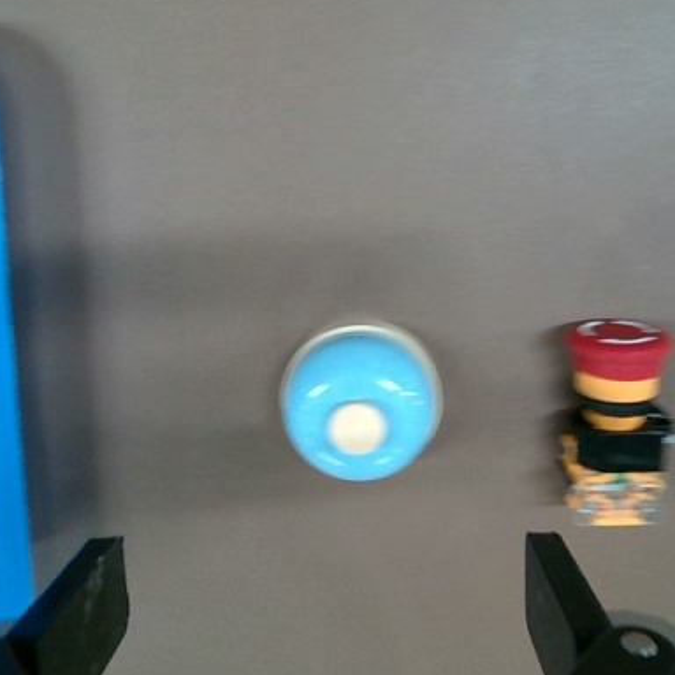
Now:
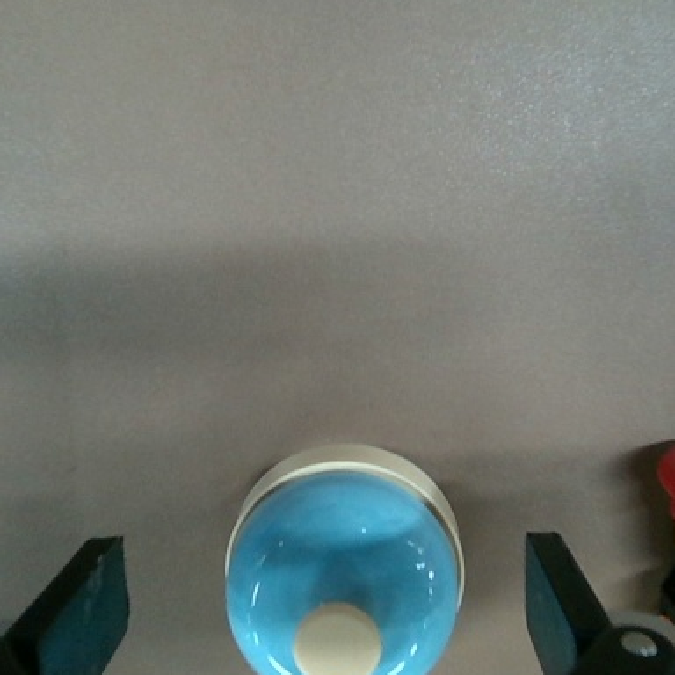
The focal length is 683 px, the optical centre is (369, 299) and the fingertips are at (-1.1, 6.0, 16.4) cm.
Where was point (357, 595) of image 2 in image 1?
[370, 399]
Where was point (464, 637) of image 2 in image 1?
[441, 450]
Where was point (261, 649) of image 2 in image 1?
[307, 437]
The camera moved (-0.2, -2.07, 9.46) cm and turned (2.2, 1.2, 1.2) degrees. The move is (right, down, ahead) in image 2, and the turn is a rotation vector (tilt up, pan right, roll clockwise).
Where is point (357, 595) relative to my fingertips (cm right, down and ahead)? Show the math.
Match in image 1: (370, 399)
Lens distortion: small
With the camera's turn undone = (370, 399) rotated by (-2.2, -1.2, -1.2) degrees = (358, 426)
Disparity in y = 426 - 595 = -169 px
Pixels from centre = 426 - 299 = 127 px
Depth = (focal length * move down - pixels from centre * move ahead) / disparity = (683 * (-2.07) - 127 * 9.46) / (-169) = (-1413.81 - 1201.42) / (-169) = -2615.23 / (-169) = 15.5 cm
Right of the camera = (x - centre x) * depth / focal length = (357 - 369) * 15.5 / 683 = -0.3 cm
Down from the camera = (y - centre y) * depth / focal length = (595 - 299) * 15.5 / 683 = 6.7 cm
From the fingertips = (right, down, depth) - fingertips = (-0.3, 6.7, 15.5) - (-1.1, 6.0, 16.4) = (0.8, 0.7, -0.9) cm
Between the fingers? yes
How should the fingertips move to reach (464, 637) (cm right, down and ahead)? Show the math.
Match in image 1: (441, 450)
Lens distortion: small
With the camera's turn undone = (441, 450) rotated by (-2.2, -1.2, -1.2) degrees = (431, 476)
Disparity in y = 476 - 637 = -161 px
Pixels from centre = 476 - 299 = 177 px
Depth = (focal length * move down - pixels from centre * move ahead) / disparity = (683 * (-2.07) - 177 * 9.46) / (-161) = (-1413.81 - 1674.42) / (-161) = -3088.23 / (-161) = 19.2 cm
Right of the camera = (x - centre x) * depth / focal length = (464 - 369) * 19.2 / 683 = 2.7 cm
Down from the camera = (y - centre y) * depth / focal length = (637 - 299) * 19.2 / 683 = 9.5 cm
From the fingertips = (right, down, depth) - fingertips = (2.7, 9.5, 19.2) - (-1.1, 6.0, 16.4) = (3.8, 3.5, 2.8) cm
Between the fingers? no
